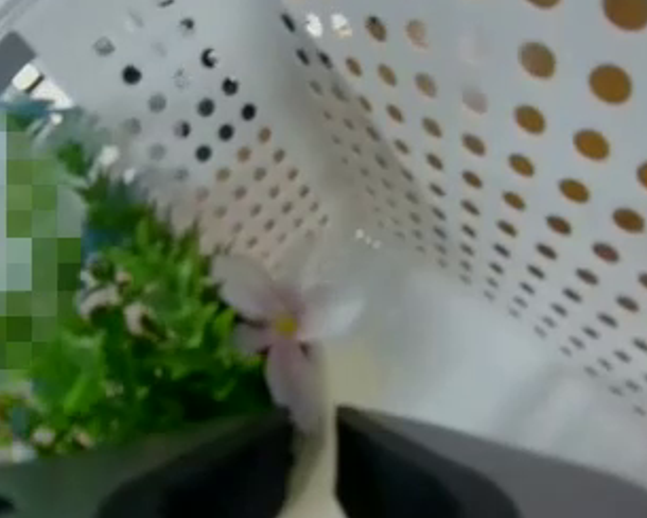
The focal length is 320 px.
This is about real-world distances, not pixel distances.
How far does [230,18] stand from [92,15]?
0.06 m

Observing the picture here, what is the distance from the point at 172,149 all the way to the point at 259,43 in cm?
6.6

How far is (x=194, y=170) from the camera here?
0.497 ft

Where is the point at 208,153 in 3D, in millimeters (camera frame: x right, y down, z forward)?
(-59, -54, 153)

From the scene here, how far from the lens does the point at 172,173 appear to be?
0.14 meters

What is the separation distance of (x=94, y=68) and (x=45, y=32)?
2.5 cm

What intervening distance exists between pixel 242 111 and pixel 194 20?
5.0 cm

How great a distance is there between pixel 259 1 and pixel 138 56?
0.06 metres

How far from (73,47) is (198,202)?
0.10m

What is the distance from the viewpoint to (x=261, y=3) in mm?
115

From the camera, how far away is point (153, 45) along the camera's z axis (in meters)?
0.11

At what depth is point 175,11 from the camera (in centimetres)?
10.5

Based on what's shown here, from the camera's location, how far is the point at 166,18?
0.10m

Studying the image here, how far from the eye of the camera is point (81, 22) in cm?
8.7

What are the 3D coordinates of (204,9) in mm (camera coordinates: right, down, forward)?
(-50, -108, 110)

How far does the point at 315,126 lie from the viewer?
17.7cm

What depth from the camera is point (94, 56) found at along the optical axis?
9.8 centimetres

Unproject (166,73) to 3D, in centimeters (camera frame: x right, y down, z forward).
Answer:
(-6.9, -8.2, 11.9)
